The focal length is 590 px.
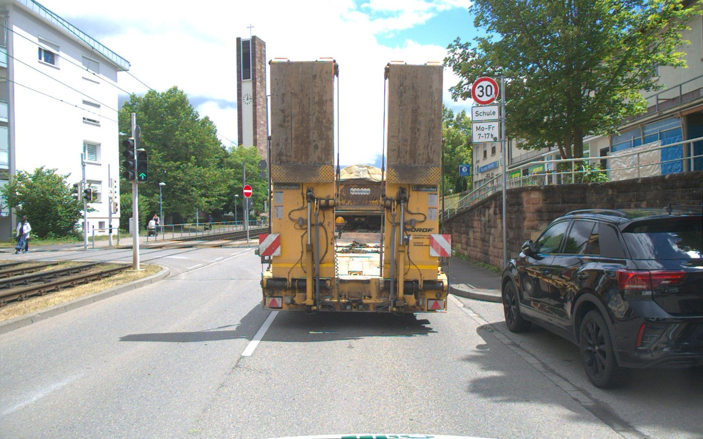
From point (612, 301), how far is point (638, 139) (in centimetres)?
2027

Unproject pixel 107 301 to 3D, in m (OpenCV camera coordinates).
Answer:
(-4.34, 1.42, 10.26)

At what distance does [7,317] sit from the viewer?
8.95 metres

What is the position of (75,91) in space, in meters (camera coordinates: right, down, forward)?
(-19.06, -8.04, 40.02)

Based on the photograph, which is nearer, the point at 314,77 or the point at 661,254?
the point at 661,254

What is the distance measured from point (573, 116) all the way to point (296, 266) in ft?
34.2

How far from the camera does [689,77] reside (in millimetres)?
19974

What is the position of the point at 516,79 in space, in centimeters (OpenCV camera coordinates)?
(401, -327, 1490)

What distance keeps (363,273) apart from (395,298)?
0.69m

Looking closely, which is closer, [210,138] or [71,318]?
[71,318]

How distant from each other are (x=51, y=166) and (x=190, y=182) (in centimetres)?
2046

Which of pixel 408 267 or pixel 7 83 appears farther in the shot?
pixel 7 83

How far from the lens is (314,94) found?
24.7ft

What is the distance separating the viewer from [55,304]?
33.9ft

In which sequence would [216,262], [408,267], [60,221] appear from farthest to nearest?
[60,221] > [216,262] > [408,267]

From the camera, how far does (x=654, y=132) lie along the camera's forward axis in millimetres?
21820

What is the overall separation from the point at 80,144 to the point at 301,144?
37731mm

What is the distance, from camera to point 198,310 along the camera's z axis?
9.53m

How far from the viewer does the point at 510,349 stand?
6.98 meters

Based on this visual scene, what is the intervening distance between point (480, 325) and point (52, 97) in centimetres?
3728

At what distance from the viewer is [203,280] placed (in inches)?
565

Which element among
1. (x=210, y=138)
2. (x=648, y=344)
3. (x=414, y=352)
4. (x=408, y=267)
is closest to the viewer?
(x=648, y=344)

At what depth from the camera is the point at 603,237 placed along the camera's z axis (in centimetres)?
531
